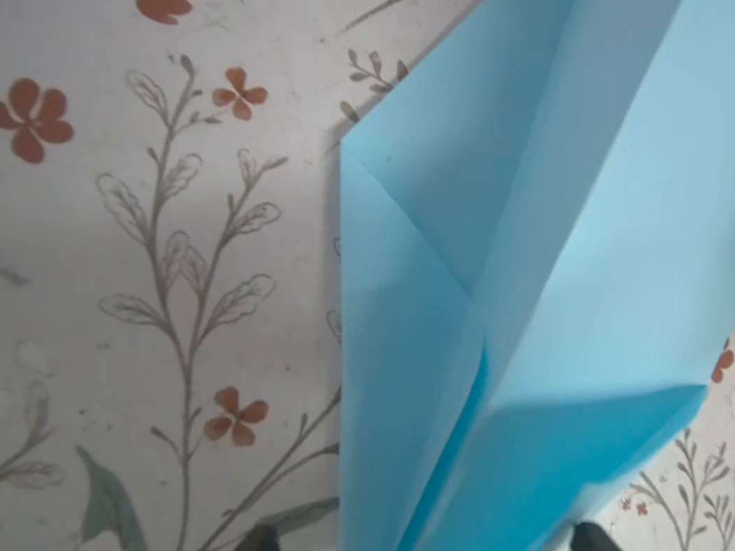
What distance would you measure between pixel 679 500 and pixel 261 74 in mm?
170

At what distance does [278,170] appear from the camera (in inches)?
4.96

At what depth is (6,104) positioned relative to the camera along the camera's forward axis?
0.120 m

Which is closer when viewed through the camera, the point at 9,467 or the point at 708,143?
the point at 708,143

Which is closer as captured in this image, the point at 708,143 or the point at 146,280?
the point at 708,143

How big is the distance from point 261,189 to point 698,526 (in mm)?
163

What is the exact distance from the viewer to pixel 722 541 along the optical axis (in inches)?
5.37

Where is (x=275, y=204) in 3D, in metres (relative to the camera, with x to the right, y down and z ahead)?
(-0.023, -0.017, 0.125)

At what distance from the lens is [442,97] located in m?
0.130

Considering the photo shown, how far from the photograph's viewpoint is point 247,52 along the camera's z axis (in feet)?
0.415

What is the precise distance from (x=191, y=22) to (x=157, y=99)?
2.0cm

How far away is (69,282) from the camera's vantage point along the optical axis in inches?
4.70

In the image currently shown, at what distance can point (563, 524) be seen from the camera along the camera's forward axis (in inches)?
3.81

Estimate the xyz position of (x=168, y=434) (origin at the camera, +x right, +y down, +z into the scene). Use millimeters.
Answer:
(-46, 36, 120)

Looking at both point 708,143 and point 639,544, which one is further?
point 639,544

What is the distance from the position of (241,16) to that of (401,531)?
128mm

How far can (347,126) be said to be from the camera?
12.8 centimetres

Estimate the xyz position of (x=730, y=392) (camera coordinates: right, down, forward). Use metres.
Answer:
(0.120, 0.036, 0.139)

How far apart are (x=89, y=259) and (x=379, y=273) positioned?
67 mm

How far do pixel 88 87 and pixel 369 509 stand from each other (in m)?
0.118

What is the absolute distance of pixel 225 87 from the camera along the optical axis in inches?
4.93
